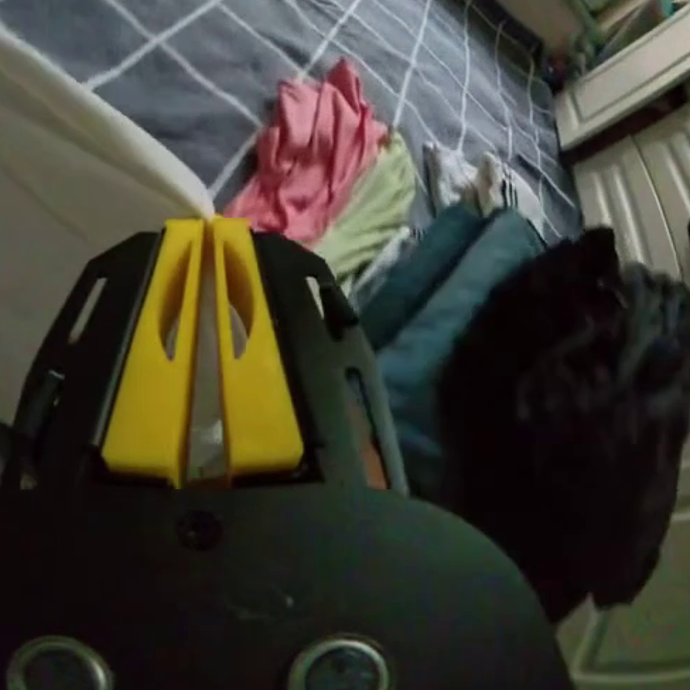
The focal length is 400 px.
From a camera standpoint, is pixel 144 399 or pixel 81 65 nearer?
pixel 144 399

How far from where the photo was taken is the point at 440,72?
778mm

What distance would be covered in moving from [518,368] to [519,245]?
5.63 inches

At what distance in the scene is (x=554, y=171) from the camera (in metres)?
1.070

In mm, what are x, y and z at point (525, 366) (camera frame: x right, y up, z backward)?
(115, -19, -252)

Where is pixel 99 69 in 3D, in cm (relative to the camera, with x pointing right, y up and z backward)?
(-24.4, 27.6, -28.3)

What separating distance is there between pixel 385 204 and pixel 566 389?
344mm

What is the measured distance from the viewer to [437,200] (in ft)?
2.025

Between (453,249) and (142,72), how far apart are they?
38.2 centimetres

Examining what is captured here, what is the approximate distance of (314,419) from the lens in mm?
73

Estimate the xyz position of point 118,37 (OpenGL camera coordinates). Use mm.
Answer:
(-241, 337, -297)

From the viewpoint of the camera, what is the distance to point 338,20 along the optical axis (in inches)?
22.85

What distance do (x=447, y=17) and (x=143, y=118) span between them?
3.642 feet

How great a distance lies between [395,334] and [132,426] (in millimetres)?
264

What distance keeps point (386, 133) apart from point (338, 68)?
0.393 ft

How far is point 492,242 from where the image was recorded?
343 mm

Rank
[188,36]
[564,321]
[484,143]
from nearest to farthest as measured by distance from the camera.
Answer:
[564,321] → [188,36] → [484,143]

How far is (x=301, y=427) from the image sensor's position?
0.072 meters

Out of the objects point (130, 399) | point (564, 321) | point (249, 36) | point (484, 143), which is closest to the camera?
point (130, 399)

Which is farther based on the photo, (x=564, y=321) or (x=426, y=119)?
(x=426, y=119)

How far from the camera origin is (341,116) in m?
0.454

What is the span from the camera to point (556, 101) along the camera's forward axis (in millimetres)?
1250

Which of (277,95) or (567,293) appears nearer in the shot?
(567,293)
